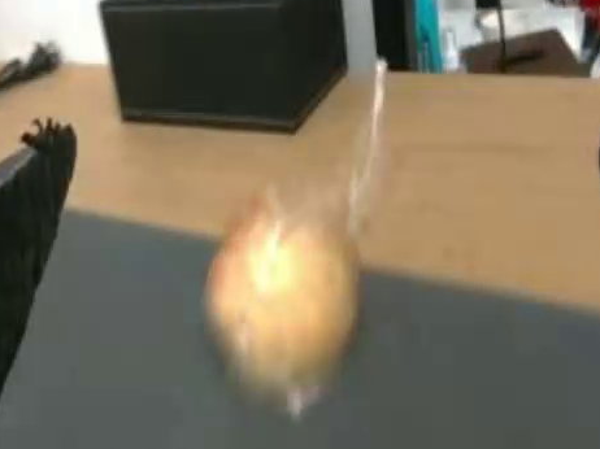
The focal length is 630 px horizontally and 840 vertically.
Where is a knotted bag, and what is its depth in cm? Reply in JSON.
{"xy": [283, 304], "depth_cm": 30.7}
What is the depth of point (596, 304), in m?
0.327
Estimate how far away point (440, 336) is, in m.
0.328
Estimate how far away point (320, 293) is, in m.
0.316
